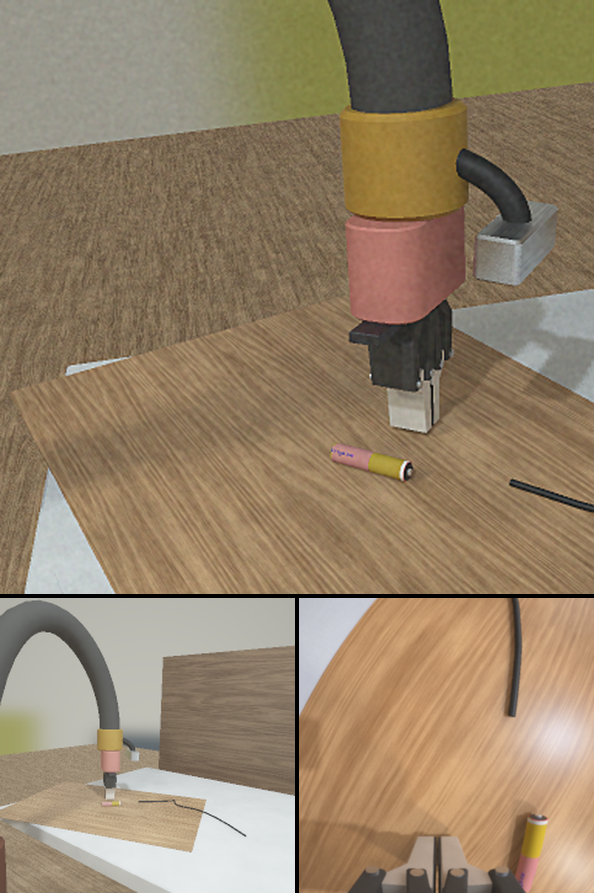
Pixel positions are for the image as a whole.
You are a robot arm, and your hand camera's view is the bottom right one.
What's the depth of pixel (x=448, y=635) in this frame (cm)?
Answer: around 9.9 centimeters
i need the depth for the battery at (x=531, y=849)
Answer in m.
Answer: around 0.096 meters
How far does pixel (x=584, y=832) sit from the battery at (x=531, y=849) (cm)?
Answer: around 4.3 centimeters
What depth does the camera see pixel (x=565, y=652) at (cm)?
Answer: around 10.4 centimeters
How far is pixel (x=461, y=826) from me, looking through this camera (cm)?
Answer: around 10.2 centimeters
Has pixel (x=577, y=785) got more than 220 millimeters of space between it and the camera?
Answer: no
